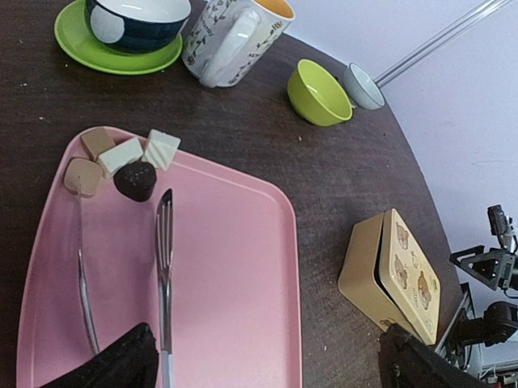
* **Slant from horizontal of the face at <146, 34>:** 87°
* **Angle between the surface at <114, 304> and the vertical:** 90°
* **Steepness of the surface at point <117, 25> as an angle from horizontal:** 87°
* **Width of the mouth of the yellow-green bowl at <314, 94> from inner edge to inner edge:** 0.105 m
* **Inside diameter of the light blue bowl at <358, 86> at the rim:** 0.102 m
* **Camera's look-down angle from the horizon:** 46°
